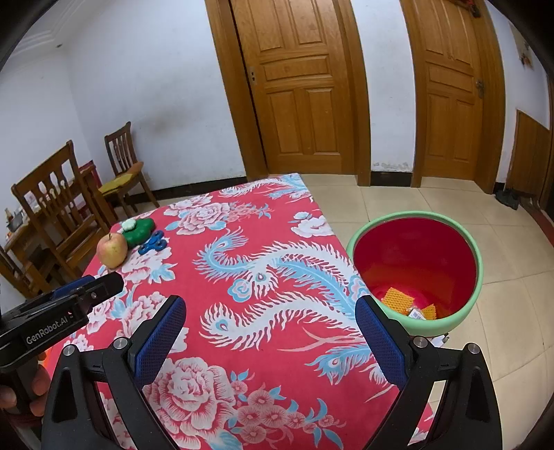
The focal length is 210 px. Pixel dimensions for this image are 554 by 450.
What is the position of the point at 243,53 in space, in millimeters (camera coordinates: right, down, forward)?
(-229, -1474, 1244)

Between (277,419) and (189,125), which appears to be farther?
(189,125)

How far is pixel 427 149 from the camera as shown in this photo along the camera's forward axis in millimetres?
1336

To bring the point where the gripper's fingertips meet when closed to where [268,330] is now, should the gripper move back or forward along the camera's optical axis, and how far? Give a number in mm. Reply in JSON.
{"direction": "forward", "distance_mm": 88}

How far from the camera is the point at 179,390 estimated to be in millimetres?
169

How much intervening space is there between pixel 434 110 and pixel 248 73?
1537 millimetres

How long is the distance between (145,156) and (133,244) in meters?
1.806

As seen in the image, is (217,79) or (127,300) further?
(217,79)

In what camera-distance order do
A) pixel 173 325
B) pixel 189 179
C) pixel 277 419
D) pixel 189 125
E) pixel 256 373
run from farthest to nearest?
1. pixel 189 179
2. pixel 189 125
3. pixel 256 373
4. pixel 277 419
5. pixel 173 325

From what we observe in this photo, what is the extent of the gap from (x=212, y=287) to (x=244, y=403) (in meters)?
0.163

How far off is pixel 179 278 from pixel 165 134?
176.5cm

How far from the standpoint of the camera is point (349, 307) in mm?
216

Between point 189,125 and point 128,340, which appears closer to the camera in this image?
point 128,340

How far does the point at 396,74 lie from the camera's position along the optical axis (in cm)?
91.0

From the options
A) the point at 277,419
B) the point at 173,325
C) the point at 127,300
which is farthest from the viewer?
the point at 127,300

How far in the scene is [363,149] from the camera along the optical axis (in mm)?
1335

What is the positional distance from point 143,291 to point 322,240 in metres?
0.295

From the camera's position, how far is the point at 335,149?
159.7 centimetres

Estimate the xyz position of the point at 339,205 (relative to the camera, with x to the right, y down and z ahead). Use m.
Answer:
(0.449, -0.213, 1.373)

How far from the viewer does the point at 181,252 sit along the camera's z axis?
1.167 feet

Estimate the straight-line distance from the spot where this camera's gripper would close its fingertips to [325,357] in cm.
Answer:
10.7

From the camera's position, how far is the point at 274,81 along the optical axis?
4.475 ft

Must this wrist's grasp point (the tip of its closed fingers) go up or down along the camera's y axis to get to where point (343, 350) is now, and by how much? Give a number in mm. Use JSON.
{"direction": "down", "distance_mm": 74}

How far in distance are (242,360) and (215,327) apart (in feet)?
0.182

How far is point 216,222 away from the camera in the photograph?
411 mm

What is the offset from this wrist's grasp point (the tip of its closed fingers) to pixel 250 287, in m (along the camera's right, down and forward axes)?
(-0.029, 0.028, 0.140)

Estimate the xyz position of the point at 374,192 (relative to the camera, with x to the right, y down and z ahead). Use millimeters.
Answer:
(750, -328, 1424)
